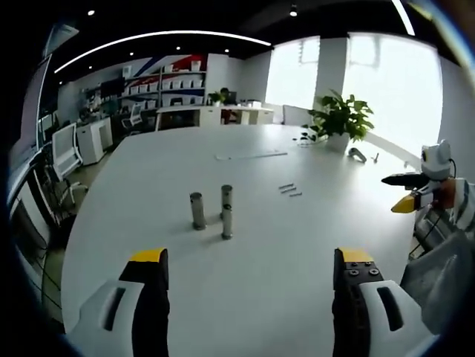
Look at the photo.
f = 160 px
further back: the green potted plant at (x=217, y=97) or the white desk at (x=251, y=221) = The green potted plant.
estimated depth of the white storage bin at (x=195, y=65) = 360.2cm.
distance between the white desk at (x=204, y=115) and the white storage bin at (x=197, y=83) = 241.5cm.
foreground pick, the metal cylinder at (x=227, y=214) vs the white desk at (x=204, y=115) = The metal cylinder.
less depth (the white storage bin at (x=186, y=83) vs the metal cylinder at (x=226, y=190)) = The metal cylinder.
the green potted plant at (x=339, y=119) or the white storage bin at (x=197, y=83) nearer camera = The green potted plant.
